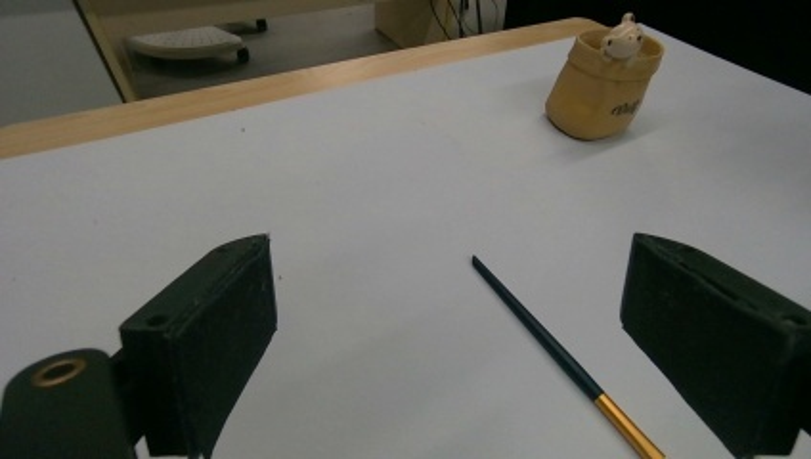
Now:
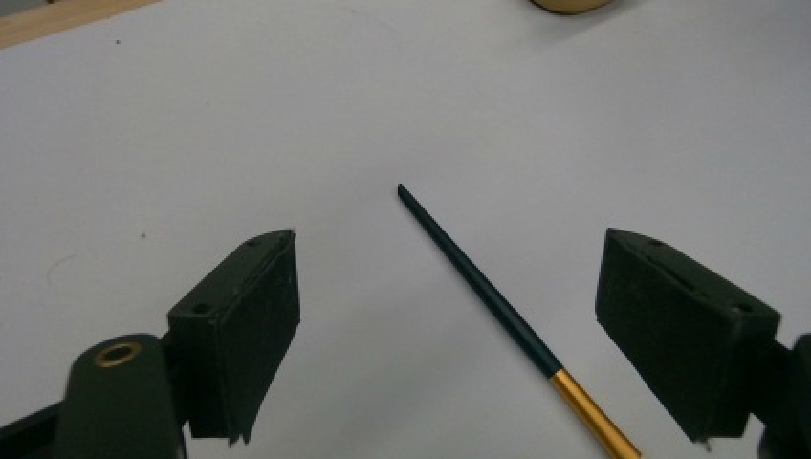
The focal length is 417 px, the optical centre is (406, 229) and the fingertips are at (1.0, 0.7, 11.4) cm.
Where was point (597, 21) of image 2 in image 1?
[607, 147]
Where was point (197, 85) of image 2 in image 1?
[307, 167]
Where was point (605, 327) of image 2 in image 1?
[632, 335]
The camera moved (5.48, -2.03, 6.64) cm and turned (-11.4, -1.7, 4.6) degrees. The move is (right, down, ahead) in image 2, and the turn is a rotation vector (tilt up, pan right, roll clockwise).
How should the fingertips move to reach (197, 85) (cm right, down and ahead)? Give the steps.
Same point in image 1: (307, 167)
Lens distortion: small
Without the rotation = (307, 167) rotated by (11.4, 1.7, -4.6) degrees = (307, 87)
Disparity in x = 307 - 197 = 110 px
Pixels from centre = 307 - 406 = -99 px
Depth = (focal length * move right - pixels from centre * move ahead) / disparity = (417 * 5.48 - (-99) * 6.64) / 110 = (2285.16 - (-657.36)) / 110 = 2942.52 / 110 = 26.8 cm
Right of the camera ≈ -13.5 cm
Down from the camera ≈ -9.4 cm
Offset = (right, down, depth) - fingertips = (-13.5, -9.4, 26.8) - (1.0, 0.7, 11.4) = (-14.5, -10.1, 15.4) cm
Would the fingertips close on that exact spot? no
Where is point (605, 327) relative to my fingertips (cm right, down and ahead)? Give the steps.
Same point in image 1: (632, 335)
Lens distortion: small
Without the rotation = (632, 335) rotated by (11.4, 1.7, -4.6) degrees = (647, 232)
Disparity in y = 232 - 327 = -95 px
Pixels from centre = 232 - 229 = 3 px
Depth = (focal length * move down - pixels from centre * move ahead) / disparity = (417 * (-2.03) - 3 * 6.64) / (-95) = (-846.51 - 19.92) / (-95) = -866.43 / (-95) = 9.1 cm
Right of the camera = (x - centre x) * depth / focal length = (605 - 406) * 9.1 / 417 = 4.3 cm
Down from the camera = (y - centre y) * depth / focal length = (327 - 229) * 9.1 / 417 = 2.1 cm
Offset = (right, down, depth) - fingertips = (4.3, 2.1, 9.1) - (1.0, 0.7, 11.4) = (3.3, 1.4, -2.3) cm
Would the fingertips close on that exact spot? maybe
